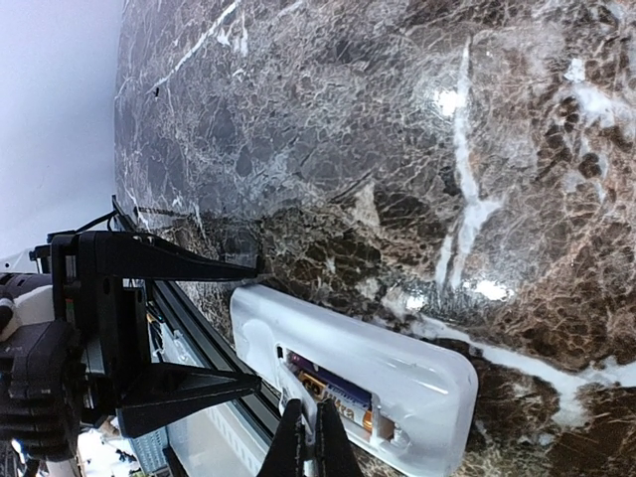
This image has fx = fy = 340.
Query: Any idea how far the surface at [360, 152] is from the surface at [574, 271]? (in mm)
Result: ~77 mm
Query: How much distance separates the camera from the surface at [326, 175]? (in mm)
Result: ~128 mm
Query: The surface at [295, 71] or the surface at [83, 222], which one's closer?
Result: the surface at [295, 71]
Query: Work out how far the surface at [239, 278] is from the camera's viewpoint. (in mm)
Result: ~171 mm
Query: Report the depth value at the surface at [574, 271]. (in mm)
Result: ~65 mm
